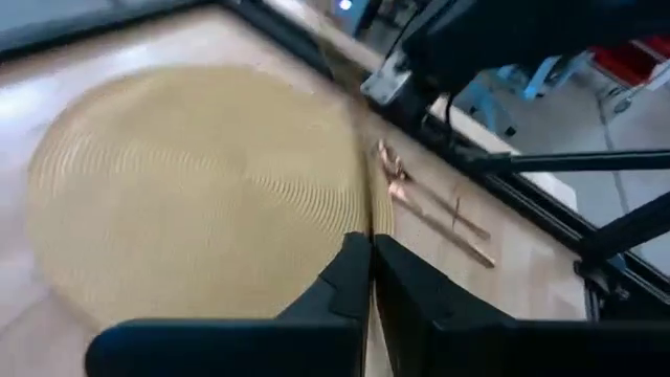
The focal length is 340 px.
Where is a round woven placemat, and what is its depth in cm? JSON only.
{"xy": [196, 183], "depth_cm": 34.8}
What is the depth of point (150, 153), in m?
0.347
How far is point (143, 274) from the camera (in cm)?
28.0
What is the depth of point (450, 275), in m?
0.408
